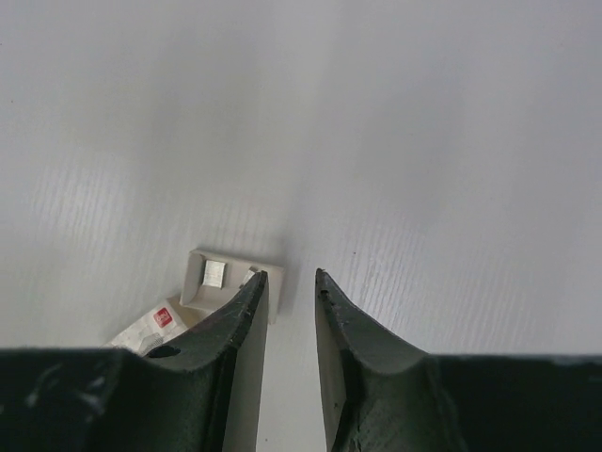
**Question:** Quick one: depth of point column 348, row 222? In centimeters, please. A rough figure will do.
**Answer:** 21 centimeters.

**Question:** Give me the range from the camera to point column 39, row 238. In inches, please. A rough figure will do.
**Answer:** 8 inches.

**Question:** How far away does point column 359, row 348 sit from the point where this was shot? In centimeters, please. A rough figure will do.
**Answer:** 7 centimeters.

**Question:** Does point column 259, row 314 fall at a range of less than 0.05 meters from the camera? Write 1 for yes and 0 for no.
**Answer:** 0

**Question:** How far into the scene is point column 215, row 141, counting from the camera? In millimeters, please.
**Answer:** 207 millimeters.

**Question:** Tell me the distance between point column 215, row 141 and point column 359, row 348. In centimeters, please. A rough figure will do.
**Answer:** 16 centimeters.

